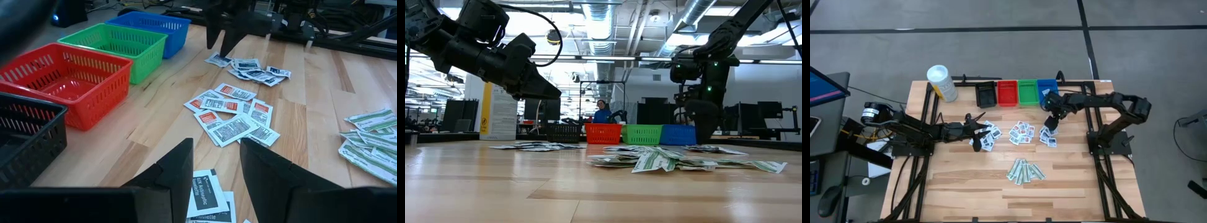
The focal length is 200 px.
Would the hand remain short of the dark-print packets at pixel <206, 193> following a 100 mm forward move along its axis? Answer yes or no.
no

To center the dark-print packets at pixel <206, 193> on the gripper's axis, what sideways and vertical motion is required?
3 mm left and 85 mm down, roughly.

